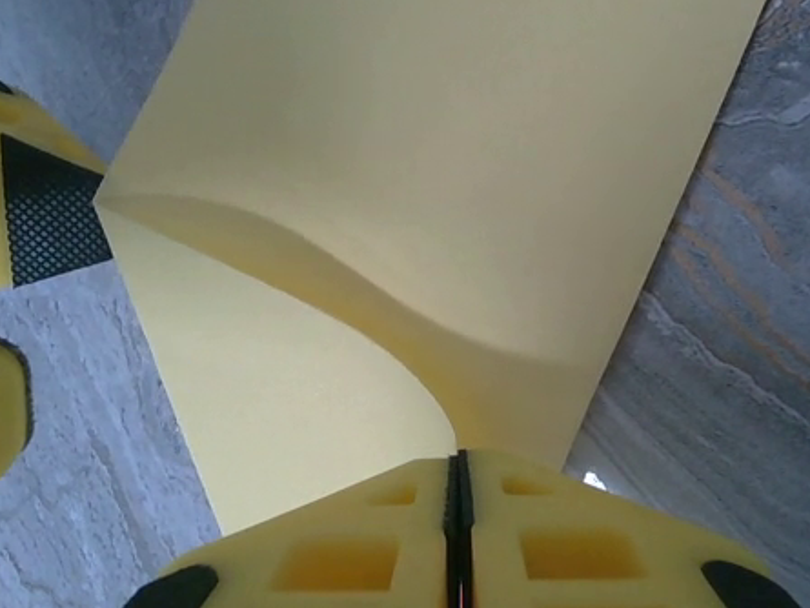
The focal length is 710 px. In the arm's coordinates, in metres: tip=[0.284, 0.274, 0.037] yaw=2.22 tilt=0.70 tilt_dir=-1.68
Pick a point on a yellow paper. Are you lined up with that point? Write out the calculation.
Yellow paper: pixel (435, 101)
Spot straight below the gripper: (526, 448)
Error right in the image ≈ -0.015 m
Error up in the image ≈ 0.055 m
Image right, in the arm's axes = (cos(yaw), sin(yaw)) = (cos(2.22), sin(2.22)) = (-0.605, 0.797)
Image up, in the arm's axes = (-sin(yaw), cos(yaw)) = (-0.797, -0.605)
Move = error right × image right + error up × image up = -0.015 × (-0.605, 0.797) + 0.055 × (-0.797, -0.605) = (-0.035, -0.045) m
New position = tip + move = (0.284, 0.274) + (-0.035, -0.045) = (0.249, 0.229) m
Distance to move = √((-0.035)² + (-0.045)²) = 0.057 m
Lined up (within 0.02 m)? 0.057 ≥ 0.02, so no
